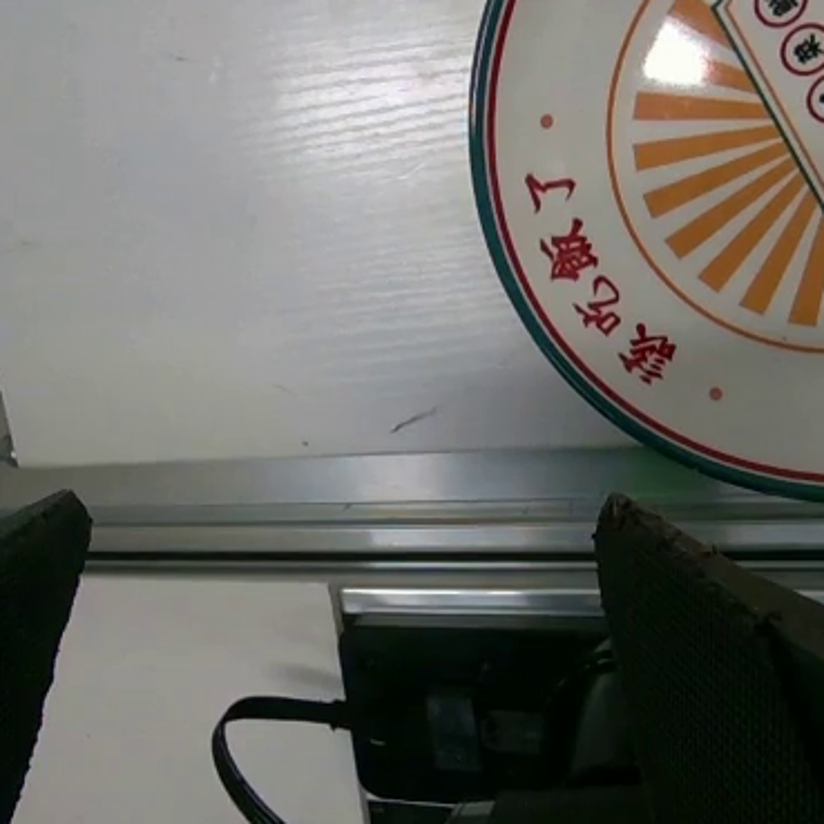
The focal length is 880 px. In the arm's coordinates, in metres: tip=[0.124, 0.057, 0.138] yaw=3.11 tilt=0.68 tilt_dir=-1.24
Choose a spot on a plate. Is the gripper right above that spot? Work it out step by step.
Plate: at (780, 97)
Going straight down, the gripper lands at: (470, 359)
Error right in the image ≈ 0.081 m
Error up in the image ≈ 0.077 m
Image right, in the arm's axes = (cos(yaw), sin(yaw)) = (cos(3.11), sin(3.11)) = (-1.000, 0.032)
Image up, in the arm's axes = (-sin(yaw), cos(yaw)) = (-0.032, -1.000)
Move = error right × image right + error up × image up = 0.081 × (-1.000, 0.032) + 0.077 × (-0.032, -1.000) = (-0.083, -0.074) m
New position = tip + move = (0.124, 0.057) + (-0.083, -0.074) = (0.041, -0.017) m
Length of the move = √((-0.083)² + (-0.074)²) = 0.111 m
Lined up (within 0.02 m)? 0.111 ≥ 0.02, so no
